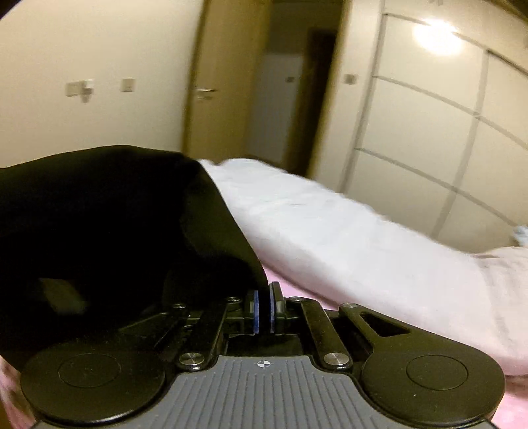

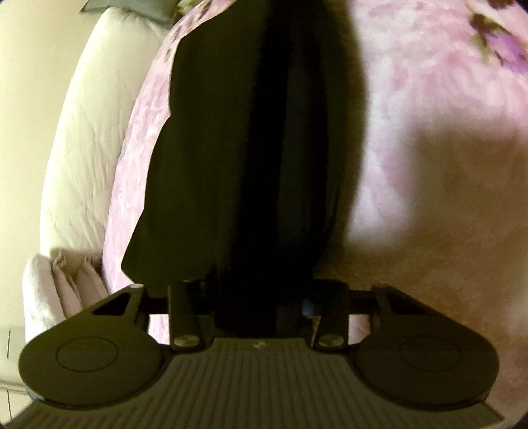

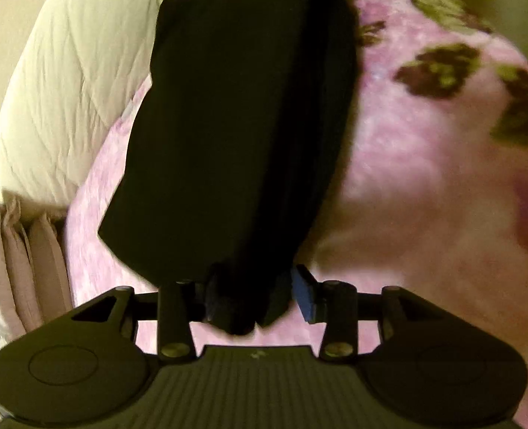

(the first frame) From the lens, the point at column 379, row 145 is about 5.7 ft away.
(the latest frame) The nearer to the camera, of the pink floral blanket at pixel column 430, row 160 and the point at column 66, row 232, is the pink floral blanket at pixel column 430, row 160.
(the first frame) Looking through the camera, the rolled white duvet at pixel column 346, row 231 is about 2.5 ft away.
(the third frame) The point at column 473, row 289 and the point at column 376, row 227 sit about 0.2 ft from each other.
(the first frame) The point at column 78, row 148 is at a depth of 3.9 ft.
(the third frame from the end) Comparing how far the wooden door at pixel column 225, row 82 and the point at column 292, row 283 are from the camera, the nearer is the point at column 292, row 283.
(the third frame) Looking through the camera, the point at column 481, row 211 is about 0.4 ft away.
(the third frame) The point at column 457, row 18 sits 0.4 ft from the camera.
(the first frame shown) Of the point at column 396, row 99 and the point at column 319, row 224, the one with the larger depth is the point at column 396, row 99.
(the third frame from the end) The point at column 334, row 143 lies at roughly 6.4 ft from the camera.
